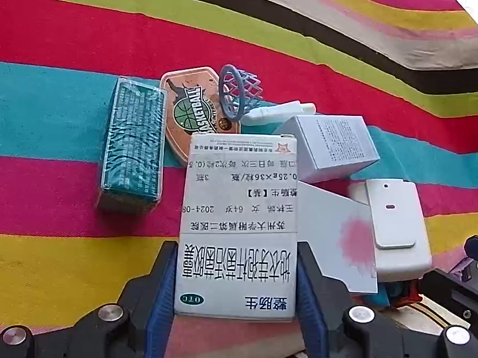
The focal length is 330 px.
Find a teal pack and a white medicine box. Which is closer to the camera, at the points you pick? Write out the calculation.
Teal pack: at (131, 150), depth ≈ 16.0 cm
White medicine box: at (239, 226), depth ≈ 10.7 cm
Compare the depths: 10.7 < 16.0
Closer to the camera: white medicine box
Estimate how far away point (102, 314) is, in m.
0.074
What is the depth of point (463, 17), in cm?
49.2
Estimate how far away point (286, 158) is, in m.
0.118
